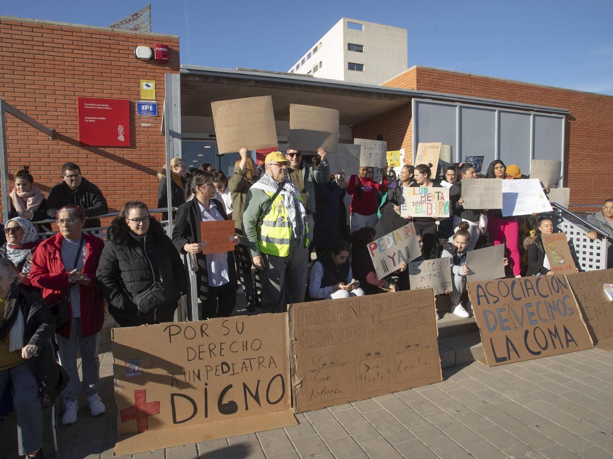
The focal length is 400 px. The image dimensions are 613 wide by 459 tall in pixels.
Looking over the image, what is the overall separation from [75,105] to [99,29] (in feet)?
5.01

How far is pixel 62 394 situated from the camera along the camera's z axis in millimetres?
3133

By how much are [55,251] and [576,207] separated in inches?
590

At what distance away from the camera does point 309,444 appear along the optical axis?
9.34 feet

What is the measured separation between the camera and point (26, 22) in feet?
22.8

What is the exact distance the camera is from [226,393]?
3081 mm

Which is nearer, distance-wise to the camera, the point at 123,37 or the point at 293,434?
the point at 293,434

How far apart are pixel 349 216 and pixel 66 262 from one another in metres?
5.03

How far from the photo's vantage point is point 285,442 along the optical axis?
9.41 feet

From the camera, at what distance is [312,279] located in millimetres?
4558

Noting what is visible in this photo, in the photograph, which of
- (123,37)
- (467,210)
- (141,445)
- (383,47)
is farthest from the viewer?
(383,47)

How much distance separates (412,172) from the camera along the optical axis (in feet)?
20.1

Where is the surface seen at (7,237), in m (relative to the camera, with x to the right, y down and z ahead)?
(-2.56, 0.07, 3.29)

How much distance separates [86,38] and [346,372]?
765 centimetres

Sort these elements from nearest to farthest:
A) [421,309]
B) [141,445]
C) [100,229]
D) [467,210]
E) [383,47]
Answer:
[141,445] → [421,309] → [100,229] → [467,210] → [383,47]

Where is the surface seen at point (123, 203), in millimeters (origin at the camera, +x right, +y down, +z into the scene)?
(-3638, -512, 7738)

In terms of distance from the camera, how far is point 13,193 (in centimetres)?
446

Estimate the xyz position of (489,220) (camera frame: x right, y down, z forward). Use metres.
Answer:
(2.90, -0.14, 6.44)

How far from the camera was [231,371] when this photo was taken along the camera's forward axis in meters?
3.11

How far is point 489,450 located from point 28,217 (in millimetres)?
4926

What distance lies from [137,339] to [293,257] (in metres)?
1.71

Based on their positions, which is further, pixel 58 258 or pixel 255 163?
pixel 255 163

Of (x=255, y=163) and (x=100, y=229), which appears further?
(x=255, y=163)
